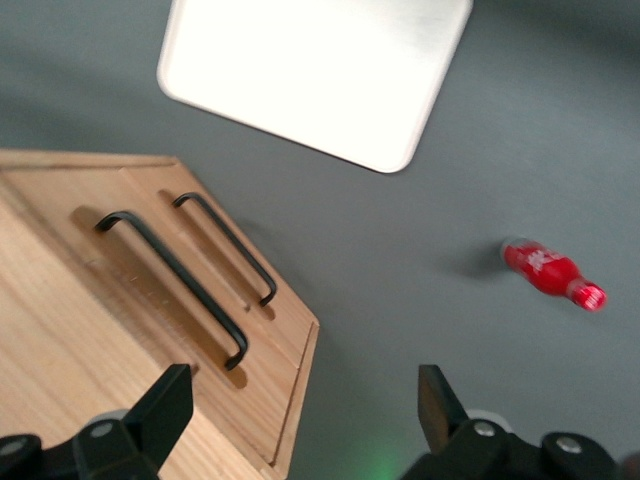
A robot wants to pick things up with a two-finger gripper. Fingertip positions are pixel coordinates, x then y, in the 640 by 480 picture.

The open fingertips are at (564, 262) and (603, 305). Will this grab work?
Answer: Yes

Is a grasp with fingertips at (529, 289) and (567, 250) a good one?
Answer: No

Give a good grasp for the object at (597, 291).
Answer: [[560, 307], [597, 273]]

